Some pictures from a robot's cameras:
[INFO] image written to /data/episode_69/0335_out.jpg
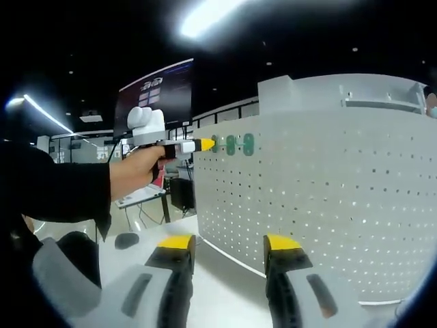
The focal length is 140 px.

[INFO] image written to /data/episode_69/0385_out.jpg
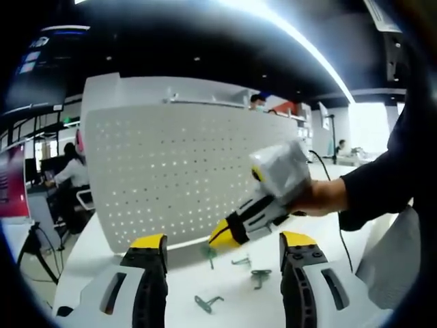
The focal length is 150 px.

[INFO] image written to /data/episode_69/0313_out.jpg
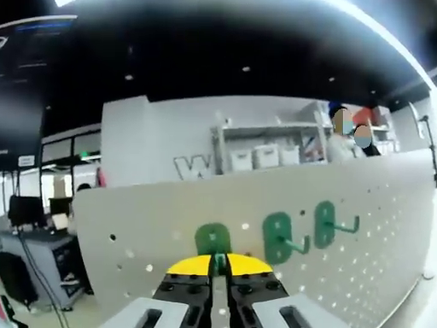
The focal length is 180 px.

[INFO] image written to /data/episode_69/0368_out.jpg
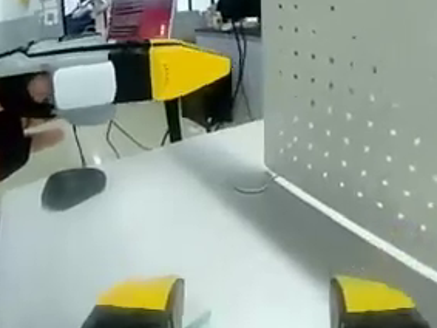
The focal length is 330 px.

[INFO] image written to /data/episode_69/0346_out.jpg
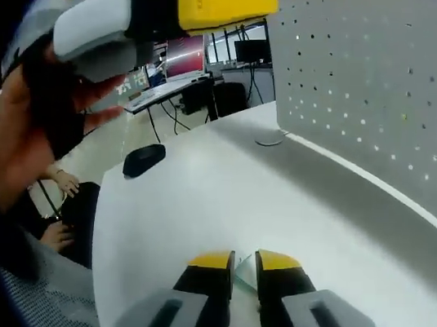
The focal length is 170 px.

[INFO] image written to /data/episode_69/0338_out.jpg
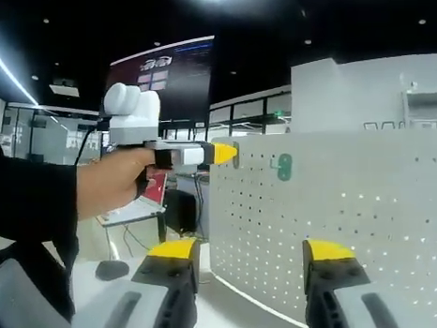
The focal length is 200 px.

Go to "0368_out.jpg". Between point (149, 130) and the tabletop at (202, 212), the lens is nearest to the tabletop at (202, 212).
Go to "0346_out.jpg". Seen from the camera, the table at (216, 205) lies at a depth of 20.5 centimeters.
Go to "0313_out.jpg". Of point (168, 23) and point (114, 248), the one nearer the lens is point (114, 248).
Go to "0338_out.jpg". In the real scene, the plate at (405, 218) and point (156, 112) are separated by 34.2 centimeters, point to point.
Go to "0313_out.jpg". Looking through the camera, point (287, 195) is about 13.7 centimeters away.
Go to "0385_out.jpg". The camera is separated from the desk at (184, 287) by 21.0 centimeters.
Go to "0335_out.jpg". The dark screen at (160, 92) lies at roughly 59.1 centimeters from the camera.
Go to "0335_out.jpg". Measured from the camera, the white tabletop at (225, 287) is 25.0 centimeters away.
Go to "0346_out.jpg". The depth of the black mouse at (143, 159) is 31.7 centimeters.
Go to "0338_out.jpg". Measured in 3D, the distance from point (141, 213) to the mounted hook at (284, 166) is 56.7 centimeters.
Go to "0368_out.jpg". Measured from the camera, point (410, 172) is 24.9 centimeters away.
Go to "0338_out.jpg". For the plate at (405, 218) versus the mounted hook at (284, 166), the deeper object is the mounted hook.
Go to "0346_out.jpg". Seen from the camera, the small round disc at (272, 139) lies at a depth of 29.8 centimeters.
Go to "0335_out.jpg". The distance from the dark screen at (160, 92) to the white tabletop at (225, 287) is 80.1 centimeters.
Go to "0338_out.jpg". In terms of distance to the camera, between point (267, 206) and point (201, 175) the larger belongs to point (201, 175).
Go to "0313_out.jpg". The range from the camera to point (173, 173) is 252.2 centimeters.
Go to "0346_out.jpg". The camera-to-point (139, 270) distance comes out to 14.8 centimeters.
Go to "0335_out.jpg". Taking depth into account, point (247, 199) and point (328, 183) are 16.6 centimeters apart.
